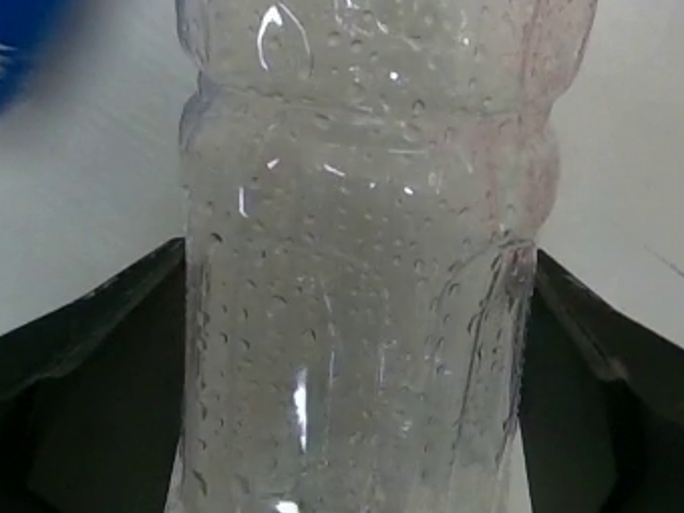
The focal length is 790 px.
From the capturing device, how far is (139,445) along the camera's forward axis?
12.0 centimetres

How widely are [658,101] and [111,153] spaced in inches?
6.12

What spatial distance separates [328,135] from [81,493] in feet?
0.19

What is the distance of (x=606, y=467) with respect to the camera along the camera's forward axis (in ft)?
0.28

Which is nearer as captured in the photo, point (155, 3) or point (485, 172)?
point (485, 172)

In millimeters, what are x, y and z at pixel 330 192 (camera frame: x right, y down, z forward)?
(-2, -10, 120)

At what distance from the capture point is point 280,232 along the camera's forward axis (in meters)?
0.12

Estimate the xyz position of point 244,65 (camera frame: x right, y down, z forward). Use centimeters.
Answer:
(-1.5, -3.0, 12.2)

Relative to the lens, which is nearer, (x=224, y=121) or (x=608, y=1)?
(x=224, y=121)

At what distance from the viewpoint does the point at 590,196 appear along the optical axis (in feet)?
0.73

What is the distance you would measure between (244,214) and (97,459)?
4.2cm

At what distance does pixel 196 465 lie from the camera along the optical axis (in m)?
0.14

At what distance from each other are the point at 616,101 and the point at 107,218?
149 millimetres

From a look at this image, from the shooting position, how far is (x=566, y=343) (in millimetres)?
101

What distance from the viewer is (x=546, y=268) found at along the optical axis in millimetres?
128

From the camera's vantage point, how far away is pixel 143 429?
12.2 centimetres

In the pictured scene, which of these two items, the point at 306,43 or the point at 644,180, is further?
the point at 644,180
